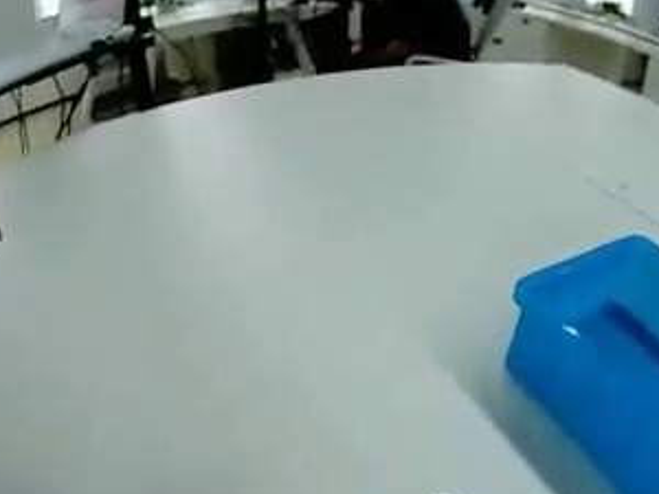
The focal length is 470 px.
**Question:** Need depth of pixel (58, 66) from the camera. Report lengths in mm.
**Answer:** The depth is 556 millimetres.

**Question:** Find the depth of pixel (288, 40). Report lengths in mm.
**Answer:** 2181 millimetres, roughly.

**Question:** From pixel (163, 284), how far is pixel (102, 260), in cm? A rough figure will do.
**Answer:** About 7 centimetres, straight-line.

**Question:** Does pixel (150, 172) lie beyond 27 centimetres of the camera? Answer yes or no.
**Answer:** yes

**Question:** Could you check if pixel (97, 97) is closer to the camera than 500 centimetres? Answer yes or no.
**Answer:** yes

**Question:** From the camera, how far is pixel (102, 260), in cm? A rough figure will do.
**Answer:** The camera is 31 centimetres from pixel (102, 260).

